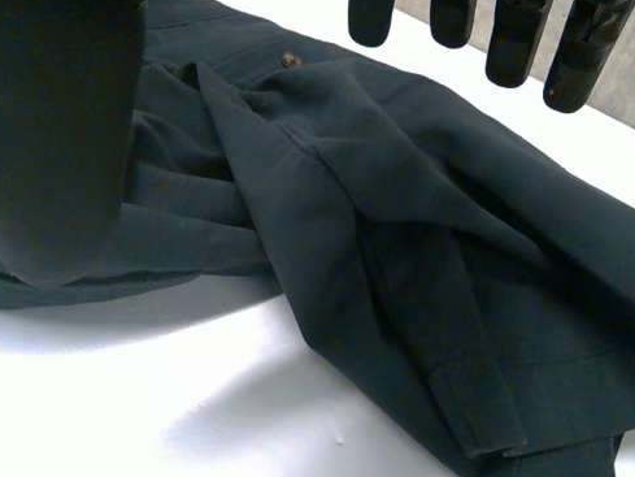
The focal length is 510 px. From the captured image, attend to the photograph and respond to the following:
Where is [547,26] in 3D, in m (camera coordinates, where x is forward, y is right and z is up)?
(0.670, 0.314, 0.289)

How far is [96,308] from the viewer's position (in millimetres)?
223

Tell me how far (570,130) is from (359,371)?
1.626ft

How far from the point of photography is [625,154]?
55.3 cm

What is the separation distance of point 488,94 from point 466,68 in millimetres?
78

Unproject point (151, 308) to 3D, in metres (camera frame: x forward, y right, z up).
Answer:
(0.228, -0.072, -0.030)

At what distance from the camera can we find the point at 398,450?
0.196 metres

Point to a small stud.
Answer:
[287,57]

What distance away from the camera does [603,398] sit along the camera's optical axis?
20.4 cm

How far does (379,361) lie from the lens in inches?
8.29

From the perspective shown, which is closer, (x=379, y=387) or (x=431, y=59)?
(x=379, y=387)

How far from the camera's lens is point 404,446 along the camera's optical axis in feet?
0.648

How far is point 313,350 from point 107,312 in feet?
0.292

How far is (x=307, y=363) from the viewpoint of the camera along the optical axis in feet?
0.722

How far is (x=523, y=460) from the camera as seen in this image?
0.629ft

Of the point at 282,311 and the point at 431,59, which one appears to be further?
the point at 431,59
